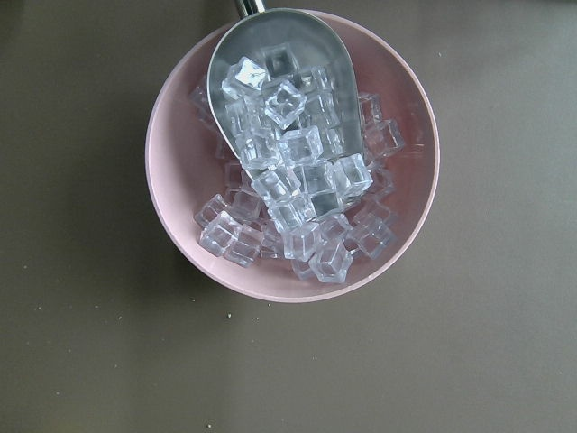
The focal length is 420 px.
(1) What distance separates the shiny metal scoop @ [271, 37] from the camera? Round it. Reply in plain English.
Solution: Roughly 28 cm from the viewpoint.
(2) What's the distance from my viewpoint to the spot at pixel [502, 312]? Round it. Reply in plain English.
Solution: 37 cm or so.
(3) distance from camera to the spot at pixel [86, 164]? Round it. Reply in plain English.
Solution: I'd estimate 38 cm.
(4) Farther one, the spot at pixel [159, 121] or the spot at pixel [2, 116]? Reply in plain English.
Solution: It would be the spot at pixel [2, 116].
